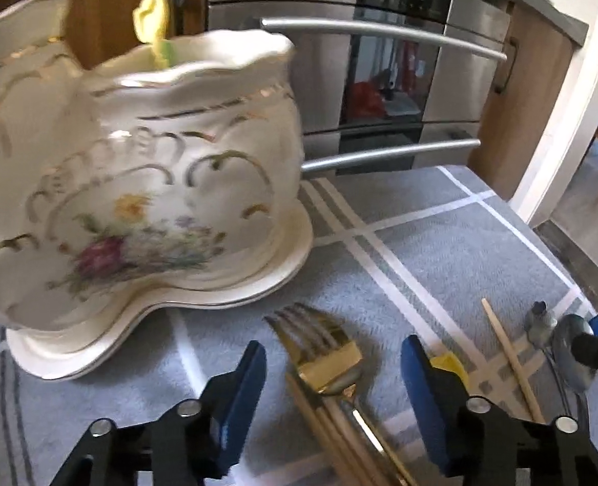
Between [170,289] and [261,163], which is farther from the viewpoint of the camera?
[170,289]

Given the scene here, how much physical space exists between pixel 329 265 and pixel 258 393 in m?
0.093

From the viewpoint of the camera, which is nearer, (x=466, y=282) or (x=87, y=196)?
(x=87, y=196)

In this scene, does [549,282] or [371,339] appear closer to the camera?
[371,339]

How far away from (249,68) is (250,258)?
76mm

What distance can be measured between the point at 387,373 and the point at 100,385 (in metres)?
0.142

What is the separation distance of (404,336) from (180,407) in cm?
11.4

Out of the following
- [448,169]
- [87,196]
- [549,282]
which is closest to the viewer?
[87,196]

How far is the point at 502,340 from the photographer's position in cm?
14.3

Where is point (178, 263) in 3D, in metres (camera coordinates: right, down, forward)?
(-0.047, 0.007, 0.116)

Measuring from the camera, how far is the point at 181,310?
155 millimetres

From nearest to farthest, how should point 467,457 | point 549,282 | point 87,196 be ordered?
point 467,457 < point 87,196 < point 549,282

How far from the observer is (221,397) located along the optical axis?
0.084m

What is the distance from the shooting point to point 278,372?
134 millimetres

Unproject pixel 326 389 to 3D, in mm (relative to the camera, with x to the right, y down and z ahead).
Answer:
(10, 58, 115)

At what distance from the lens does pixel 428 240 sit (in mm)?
198

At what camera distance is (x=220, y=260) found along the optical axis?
121 mm

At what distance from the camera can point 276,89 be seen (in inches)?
3.85

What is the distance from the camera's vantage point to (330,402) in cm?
12.2

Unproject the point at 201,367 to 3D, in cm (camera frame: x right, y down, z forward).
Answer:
(-4.7, 5.6, 13.4)

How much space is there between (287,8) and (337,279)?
0.353 metres

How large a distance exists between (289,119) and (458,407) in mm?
109

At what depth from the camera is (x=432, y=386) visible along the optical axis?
82 mm
